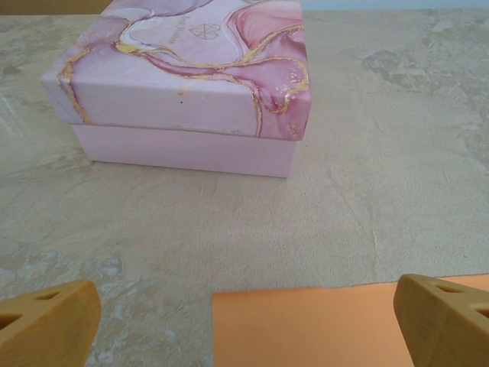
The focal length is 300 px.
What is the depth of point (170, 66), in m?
0.174
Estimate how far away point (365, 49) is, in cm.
34.0
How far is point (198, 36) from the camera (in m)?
0.200
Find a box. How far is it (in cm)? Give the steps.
Location: (194, 84)
Opposite edges: (46, 88), (309, 88)
Span in the image = 309 − 46 = 263 px
Actual span ≈ 14.7 cm
Distance = focal length × actual span ÷ span in the image = 300 × 14.7 ÷ 263 = 16.8 cm
